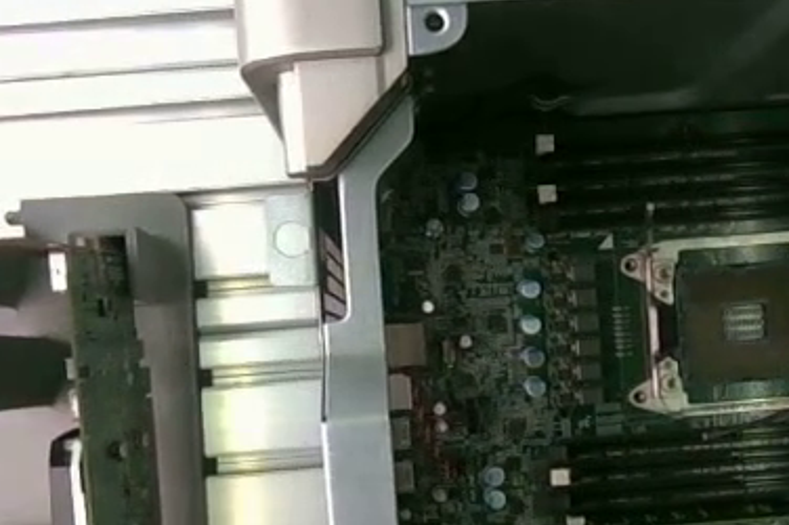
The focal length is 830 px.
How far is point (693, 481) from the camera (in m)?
0.352
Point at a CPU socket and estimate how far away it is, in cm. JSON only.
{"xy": [741, 307], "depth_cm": 35.2}
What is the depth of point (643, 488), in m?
0.351
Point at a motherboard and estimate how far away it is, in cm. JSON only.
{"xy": [727, 366], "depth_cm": 35.2}
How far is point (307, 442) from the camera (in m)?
0.371
